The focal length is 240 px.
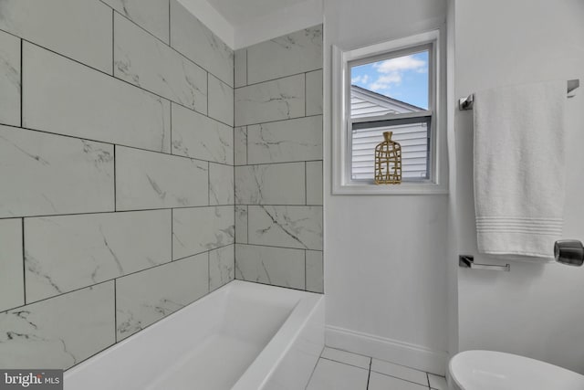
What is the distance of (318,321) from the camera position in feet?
5.30

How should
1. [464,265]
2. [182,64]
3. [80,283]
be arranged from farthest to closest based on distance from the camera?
[182,64] > [464,265] > [80,283]

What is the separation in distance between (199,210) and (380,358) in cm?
157

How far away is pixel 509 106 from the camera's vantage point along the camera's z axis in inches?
45.6

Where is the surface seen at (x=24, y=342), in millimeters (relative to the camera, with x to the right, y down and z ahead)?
(-969, 532, 873)

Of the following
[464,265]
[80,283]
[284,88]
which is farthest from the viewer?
[284,88]

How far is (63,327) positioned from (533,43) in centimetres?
246

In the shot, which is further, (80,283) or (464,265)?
(464,265)

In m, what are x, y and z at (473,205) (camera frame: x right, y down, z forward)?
(0.97, 0.05, 1.30)

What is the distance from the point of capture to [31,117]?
89 centimetres

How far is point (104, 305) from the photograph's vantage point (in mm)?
1110

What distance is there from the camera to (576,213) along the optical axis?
1.12 meters

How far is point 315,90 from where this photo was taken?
174cm

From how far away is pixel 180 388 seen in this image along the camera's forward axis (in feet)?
4.12

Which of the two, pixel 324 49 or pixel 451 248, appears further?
pixel 324 49

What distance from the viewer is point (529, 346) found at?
1187 mm

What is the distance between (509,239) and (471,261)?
20cm

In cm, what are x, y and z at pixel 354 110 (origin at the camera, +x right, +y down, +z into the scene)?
(47, -63, 180)

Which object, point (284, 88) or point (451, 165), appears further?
point (284, 88)

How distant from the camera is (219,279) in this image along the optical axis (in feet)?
6.08

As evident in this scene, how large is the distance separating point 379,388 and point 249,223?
1340 mm

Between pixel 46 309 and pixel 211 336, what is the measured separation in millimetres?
993

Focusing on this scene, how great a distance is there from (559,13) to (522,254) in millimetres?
1151
